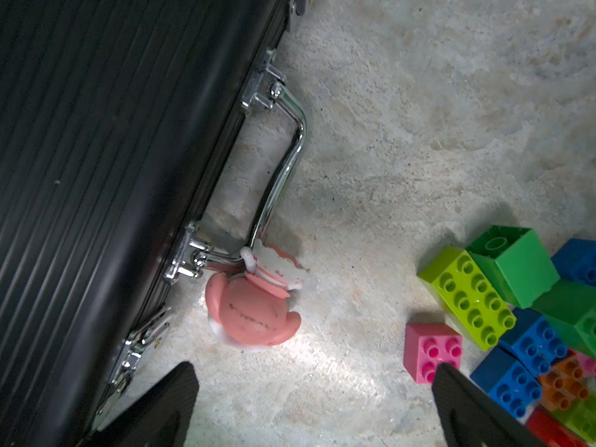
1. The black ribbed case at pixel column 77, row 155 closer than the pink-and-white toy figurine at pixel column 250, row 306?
yes
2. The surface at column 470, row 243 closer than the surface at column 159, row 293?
no
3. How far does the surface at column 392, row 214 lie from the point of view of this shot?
around 173 mm
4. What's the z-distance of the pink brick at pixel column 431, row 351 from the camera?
around 159 mm
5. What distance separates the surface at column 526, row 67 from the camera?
around 171 mm
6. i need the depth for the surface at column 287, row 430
around 179 mm
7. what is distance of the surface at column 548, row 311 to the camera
around 159 mm
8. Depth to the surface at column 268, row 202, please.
around 158 mm
